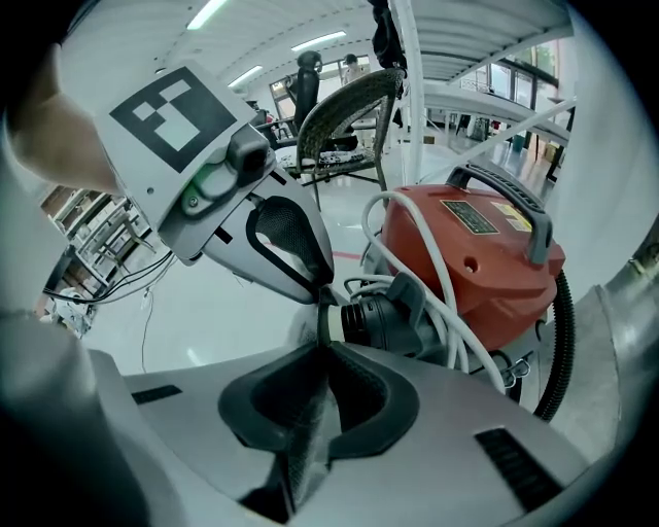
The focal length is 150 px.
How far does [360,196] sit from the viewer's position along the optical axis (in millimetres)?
1043

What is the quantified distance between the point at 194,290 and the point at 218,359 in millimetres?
506

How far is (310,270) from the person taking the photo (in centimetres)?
14.9

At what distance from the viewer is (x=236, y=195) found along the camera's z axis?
9.9 centimetres

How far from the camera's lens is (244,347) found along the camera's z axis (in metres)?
0.501

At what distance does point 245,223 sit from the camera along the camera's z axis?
4.11 inches

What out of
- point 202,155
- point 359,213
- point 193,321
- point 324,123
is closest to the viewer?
point 202,155

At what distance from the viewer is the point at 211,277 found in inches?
31.26

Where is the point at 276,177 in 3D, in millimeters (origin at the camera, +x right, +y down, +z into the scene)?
(-47, -78, 123)

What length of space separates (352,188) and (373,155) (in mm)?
676

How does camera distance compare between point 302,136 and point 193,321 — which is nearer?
point 302,136

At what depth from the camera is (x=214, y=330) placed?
567mm

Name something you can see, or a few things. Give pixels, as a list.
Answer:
- black ribbed hose (561, 341)
- woven chair (350, 114)

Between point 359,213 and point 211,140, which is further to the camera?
point 359,213

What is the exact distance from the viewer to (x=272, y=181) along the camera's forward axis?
118mm

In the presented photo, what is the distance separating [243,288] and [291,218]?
68.3 centimetres

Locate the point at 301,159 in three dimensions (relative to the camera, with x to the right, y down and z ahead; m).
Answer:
(-0.088, -0.333, 0.428)

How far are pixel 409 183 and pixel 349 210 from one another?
21.58 inches
